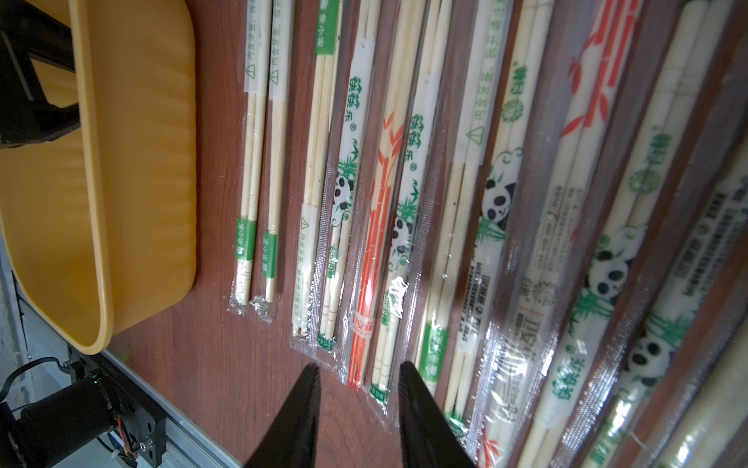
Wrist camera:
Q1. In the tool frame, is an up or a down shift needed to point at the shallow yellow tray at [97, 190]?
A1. Up.

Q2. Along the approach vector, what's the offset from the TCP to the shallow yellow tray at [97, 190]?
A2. ~5.9cm.

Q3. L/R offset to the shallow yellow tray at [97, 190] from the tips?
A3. Left 13.2cm.

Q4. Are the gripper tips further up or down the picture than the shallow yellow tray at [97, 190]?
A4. Down.

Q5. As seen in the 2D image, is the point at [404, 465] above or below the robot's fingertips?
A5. Below.

